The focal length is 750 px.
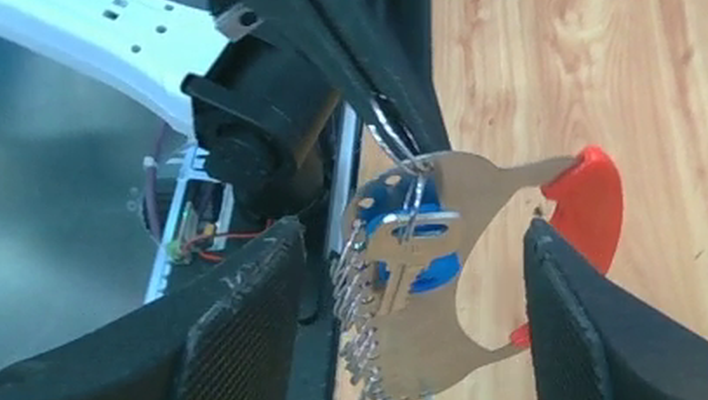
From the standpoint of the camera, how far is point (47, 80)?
2.122ft

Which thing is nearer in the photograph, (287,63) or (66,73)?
(287,63)

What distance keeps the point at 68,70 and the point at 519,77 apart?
37.5cm

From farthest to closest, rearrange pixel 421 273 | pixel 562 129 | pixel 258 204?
1. pixel 562 129
2. pixel 258 204
3. pixel 421 273

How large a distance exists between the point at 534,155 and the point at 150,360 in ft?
1.605

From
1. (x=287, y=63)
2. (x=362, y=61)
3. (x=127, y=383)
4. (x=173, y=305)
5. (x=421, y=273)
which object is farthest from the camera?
(x=287, y=63)

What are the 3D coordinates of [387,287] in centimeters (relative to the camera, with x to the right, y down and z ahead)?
(1.0, 2.4, 20.8)

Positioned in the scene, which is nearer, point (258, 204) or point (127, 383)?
point (127, 383)

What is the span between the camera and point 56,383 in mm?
72

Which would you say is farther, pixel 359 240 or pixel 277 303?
pixel 359 240

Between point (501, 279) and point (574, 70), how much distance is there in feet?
0.631

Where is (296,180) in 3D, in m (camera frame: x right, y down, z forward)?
(-0.035, -0.014, 0.487)

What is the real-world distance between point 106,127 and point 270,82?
234 millimetres

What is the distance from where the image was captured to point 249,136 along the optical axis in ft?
1.399

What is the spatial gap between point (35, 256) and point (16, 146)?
0.107 meters

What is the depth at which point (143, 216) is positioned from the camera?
1.843ft

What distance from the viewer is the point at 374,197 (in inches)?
7.41

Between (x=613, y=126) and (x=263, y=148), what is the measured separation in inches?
10.75

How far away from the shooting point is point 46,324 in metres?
0.528

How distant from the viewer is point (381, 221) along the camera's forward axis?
190mm

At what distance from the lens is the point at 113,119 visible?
61.5 centimetres

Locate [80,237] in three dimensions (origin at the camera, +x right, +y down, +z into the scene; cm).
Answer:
(-19.2, 2.5, 56.1)

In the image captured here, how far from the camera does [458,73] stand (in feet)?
1.949
